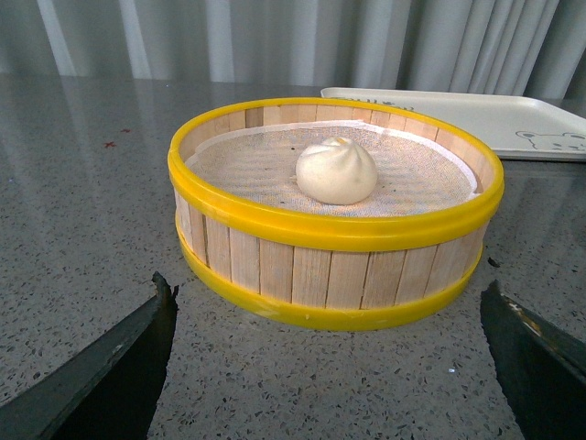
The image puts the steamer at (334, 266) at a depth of 0.170 meters.
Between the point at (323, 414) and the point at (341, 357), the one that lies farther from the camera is the point at (341, 357).
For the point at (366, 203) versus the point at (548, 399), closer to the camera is the point at (548, 399).
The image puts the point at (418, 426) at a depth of 0.151 meters.
